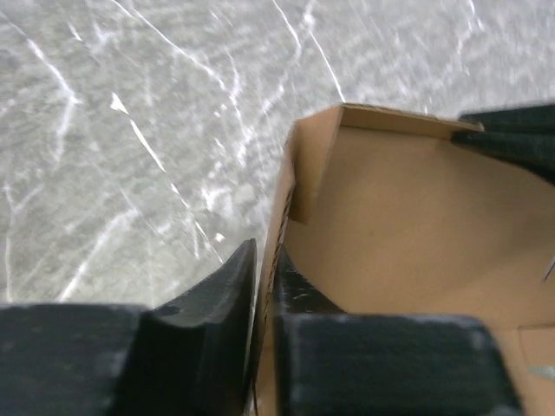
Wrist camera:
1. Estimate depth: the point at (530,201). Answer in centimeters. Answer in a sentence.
From the viewpoint of this photo, the point at (530,201) is 16.2 centimetres away.
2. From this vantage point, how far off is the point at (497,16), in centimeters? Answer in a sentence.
Along the camera's viewing axis, the point at (497,16) is 42.4 centimetres out.
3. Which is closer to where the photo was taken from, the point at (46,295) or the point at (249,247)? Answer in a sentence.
In the depth comparison of the point at (46,295) and the point at (249,247), the closer one is the point at (249,247).
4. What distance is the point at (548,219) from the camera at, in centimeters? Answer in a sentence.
The distance from the camera to the point at (548,219) is 16.6 centimetres.
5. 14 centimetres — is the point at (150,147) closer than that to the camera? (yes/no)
no
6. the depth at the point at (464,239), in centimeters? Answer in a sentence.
The point at (464,239) appears at a camera distance of 16.2 centimetres.
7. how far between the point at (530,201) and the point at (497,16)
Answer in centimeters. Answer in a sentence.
From the point at (530,201) to the point at (497,16) it is 38.9 centimetres.
